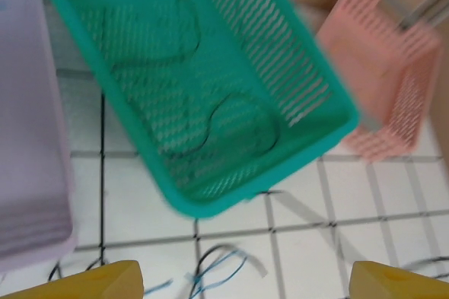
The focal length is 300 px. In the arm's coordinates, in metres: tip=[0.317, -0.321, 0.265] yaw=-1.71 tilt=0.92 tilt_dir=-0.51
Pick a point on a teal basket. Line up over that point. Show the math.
Teal basket: at (224, 91)
Where the gripper would land: (138, 280)
Gap right in the picture ≈ 0.083 m
Gap up in the picture ≈ 0.248 m
Picture right, in the arm's axes = (cos(yaw), sin(yaw)) = (cos(-1.71), sin(-1.71)) = (-0.139, -0.990)
Picture up, in the arm's axes = (-sin(yaw), cos(yaw)) = (0.990, -0.139)
Move = gap right * picture right + gap up * picture up = 0.083 * (-0.139, -0.990) + 0.248 * (0.990, -0.139) = (0.234, -0.117) m
Goal = tip + move = (0.317, -0.321) + (0.234, -0.117) = (0.551, -0.438) m
Length of the move = sqrt(0.234^2 + (-0.117)^2) = 0.262 m
Lined up before the move (within 0.02 m)? 0.262 >= 0.02, so no
